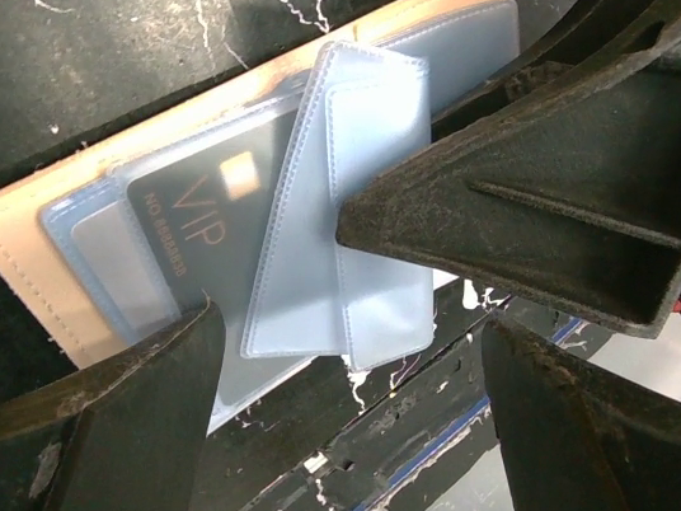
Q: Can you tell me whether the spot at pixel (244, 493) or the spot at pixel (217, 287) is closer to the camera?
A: The spot at pixel (217, 287), I think.
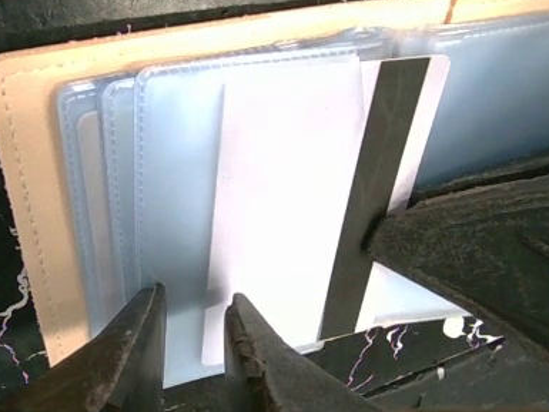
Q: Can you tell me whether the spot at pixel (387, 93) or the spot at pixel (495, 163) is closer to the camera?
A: The spot at pixel (387, 93), I think.
